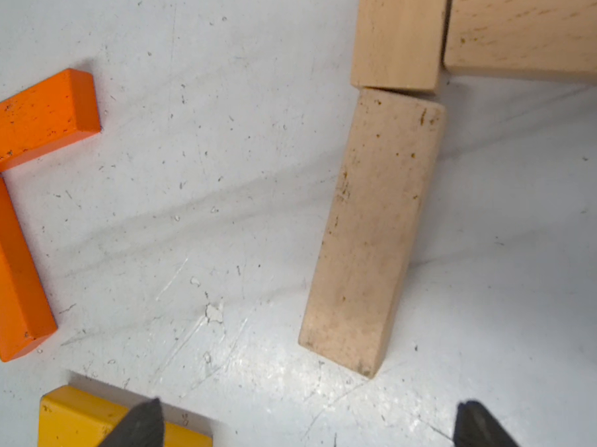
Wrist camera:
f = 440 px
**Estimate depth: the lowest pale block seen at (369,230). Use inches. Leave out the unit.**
5.9

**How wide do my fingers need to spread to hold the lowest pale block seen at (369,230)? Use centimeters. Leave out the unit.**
3.0

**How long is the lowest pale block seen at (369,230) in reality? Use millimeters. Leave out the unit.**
89

